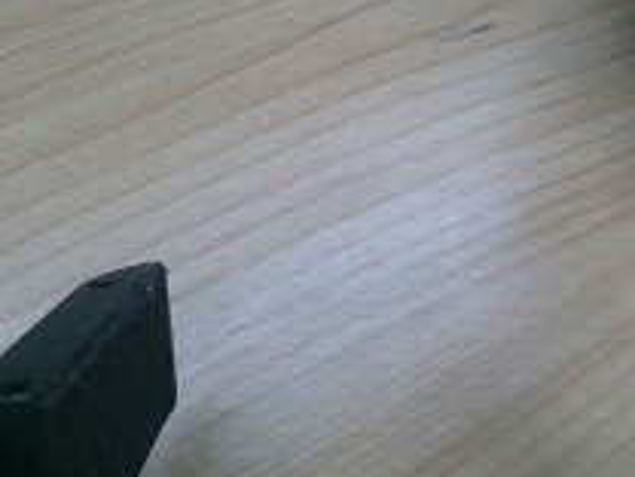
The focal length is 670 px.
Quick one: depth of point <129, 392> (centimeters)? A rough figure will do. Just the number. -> 8
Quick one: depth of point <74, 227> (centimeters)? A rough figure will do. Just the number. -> 13
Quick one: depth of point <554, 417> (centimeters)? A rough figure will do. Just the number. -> 12
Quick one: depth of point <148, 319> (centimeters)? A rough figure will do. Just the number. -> 9
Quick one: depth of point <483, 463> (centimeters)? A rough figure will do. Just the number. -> 11
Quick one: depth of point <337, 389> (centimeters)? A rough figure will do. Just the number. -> 12
